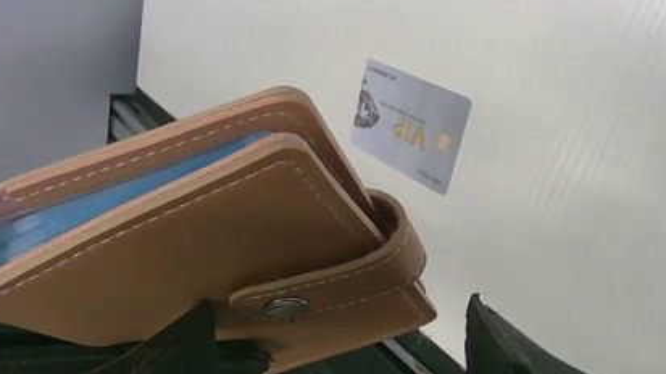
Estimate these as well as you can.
Prompt: How much space is there between your fingertips and the pale grey credit card in centimeters? Answer in JSON.
Response: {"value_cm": 22.5}

Prompt: How much lateral travel brings the tool tip in line with the tan-brown leather fold-over card holder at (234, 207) in centimeters? Answer in JSON. Use signs: + is right.
Response: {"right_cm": -1.6}

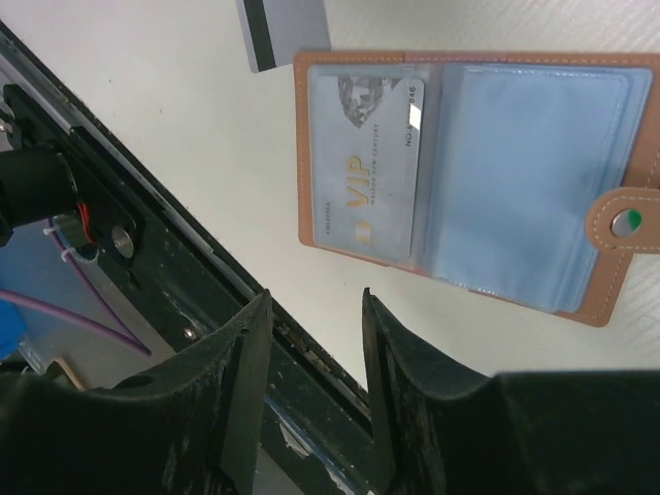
Prompt: How much space is there between your fingertips and the pale grey credit card at (365, 116) in centimeters? Answer in JSON.
Response: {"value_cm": 9.3}

Prompt: How much lateral travel brings the tool tip in line with the card holder at (526, 136) in centimeters? Answer in JSON. Count right as positive.
Response: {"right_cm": 8.1}

